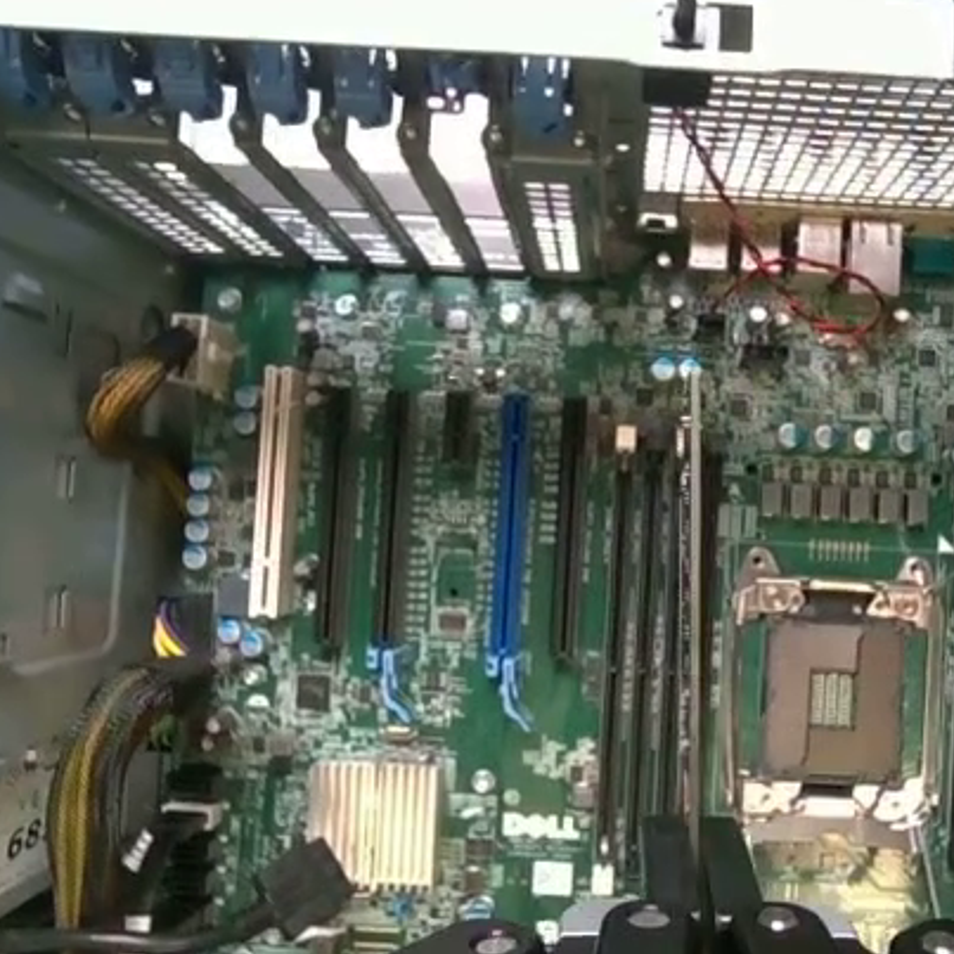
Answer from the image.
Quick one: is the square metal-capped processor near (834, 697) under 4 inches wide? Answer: yes
